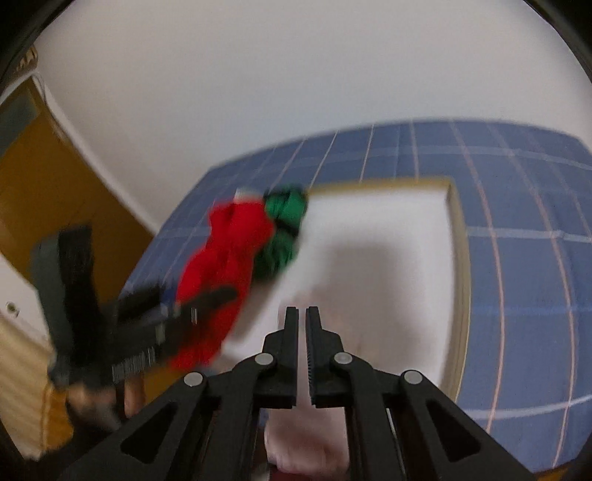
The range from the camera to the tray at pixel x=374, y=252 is 25 centimeters.
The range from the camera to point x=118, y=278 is 124 centimeters.
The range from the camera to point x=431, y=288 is 19 centimeters.
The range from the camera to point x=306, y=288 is 26 centimeters.
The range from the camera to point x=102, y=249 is 113 centimeters.
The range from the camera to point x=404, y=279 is 21 centimeters.
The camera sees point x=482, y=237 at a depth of 19 centimeters.
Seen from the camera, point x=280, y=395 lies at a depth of 7 centimeters.
